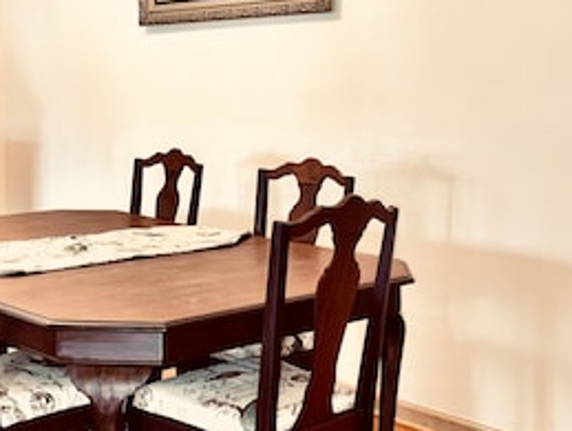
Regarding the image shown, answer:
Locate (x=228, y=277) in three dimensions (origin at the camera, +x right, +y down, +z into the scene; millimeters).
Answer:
(-138, 145, 2479)

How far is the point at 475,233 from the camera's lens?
3308mm

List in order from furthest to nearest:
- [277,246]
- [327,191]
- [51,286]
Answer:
[327,191]
[51,286]
[277,246]

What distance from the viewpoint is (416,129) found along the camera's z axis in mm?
3438

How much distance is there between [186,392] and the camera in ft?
7.61

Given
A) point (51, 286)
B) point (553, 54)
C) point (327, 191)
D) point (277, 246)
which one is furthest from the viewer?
point (327, 191)

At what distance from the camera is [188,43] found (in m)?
4.25

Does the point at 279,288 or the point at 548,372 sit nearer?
the point at 279,288

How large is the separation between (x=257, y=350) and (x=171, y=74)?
6.15 feet

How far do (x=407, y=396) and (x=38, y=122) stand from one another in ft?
8.31

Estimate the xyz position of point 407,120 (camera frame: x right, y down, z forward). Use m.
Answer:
(0.41, -0.32, 3.46)

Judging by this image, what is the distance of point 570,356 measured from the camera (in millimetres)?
3111

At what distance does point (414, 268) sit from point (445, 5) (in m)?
0.88

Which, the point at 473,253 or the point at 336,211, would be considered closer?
the point at 336,211

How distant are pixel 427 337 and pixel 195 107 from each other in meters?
1.42

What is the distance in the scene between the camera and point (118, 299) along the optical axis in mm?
2244

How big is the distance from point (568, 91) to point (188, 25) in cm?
178

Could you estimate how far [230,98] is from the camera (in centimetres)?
410

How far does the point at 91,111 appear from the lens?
4.82 metres

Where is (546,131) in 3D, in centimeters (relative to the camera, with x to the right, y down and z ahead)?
(77, -25, 309)

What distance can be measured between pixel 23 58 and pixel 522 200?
3.03m

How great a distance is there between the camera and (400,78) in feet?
11.4
